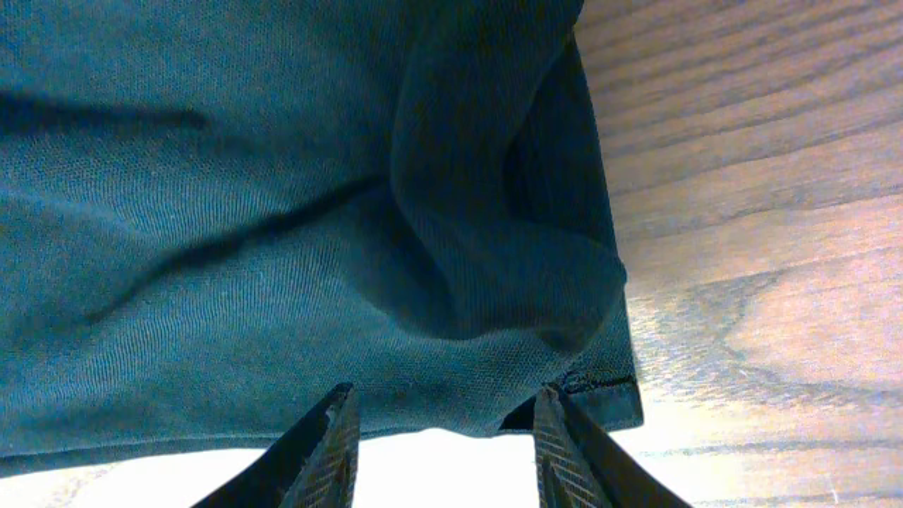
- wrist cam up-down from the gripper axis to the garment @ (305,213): Up by 2.9 cm.
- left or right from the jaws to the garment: Left.
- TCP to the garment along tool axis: 4.4 cm.
